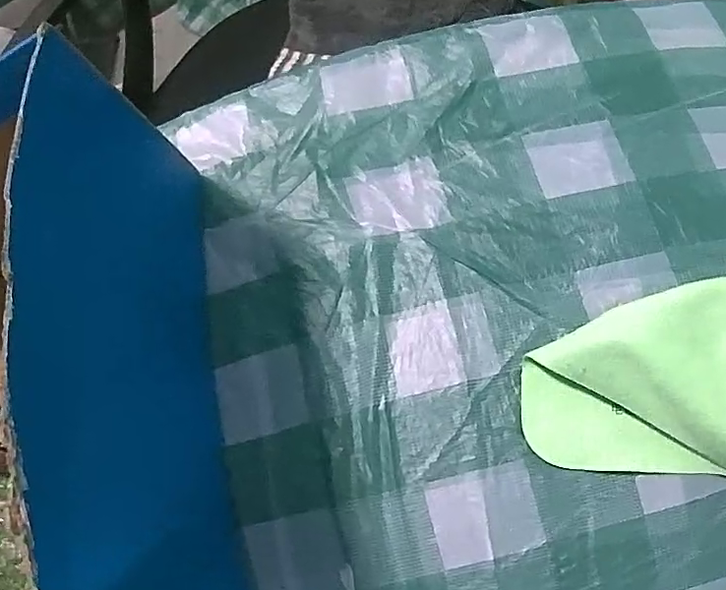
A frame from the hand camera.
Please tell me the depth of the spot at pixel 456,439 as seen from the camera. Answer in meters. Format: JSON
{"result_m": 0.195}
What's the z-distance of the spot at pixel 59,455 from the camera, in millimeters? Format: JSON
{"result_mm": 122}
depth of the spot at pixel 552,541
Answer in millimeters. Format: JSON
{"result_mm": 176}
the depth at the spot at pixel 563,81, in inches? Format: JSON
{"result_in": 9.0}
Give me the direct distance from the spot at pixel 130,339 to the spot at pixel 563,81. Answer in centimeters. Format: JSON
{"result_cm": 18.6}
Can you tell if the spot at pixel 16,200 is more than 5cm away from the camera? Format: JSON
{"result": true}
